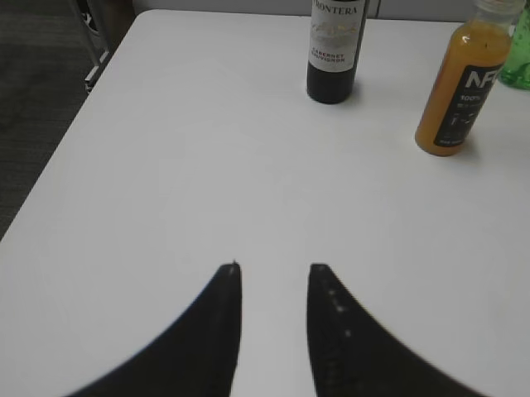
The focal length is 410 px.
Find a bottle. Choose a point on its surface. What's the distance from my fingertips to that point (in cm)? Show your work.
Where the fingertips would meet: at (274, 296), depth ~ 12.0 cm
Bottle: at (479, 45), depth ~ 35.9 cm
Forward = object depth - fingertip depth = 35.9 - 12.0 = 23.9 cm
Right of the fingertips ~ 18.3 cm
Down from the fingertips ~ -15.7 cm
Straight-line distance = sqrt(forward**2 + right**2 + down**2) = sqrt(23.9**2 + 18.3**2 + (-15.7)**2) = 33.9 cm
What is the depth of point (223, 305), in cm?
9.2
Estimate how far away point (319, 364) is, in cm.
9.9
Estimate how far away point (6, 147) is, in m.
1.434
